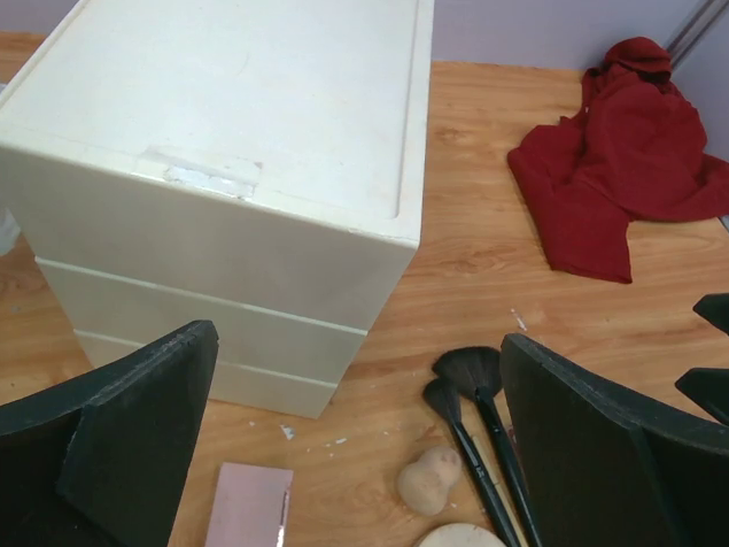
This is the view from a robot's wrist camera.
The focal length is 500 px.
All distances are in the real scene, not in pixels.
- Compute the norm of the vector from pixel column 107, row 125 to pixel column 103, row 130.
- About 0.3 cm
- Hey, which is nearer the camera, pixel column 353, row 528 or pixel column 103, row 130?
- Pixel column 103, row 130
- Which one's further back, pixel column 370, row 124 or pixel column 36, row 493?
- Pixel column 370, row 124
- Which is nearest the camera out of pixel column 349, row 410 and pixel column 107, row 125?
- Pixel column 107, row 125
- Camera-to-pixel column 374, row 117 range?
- About 23.4 cm
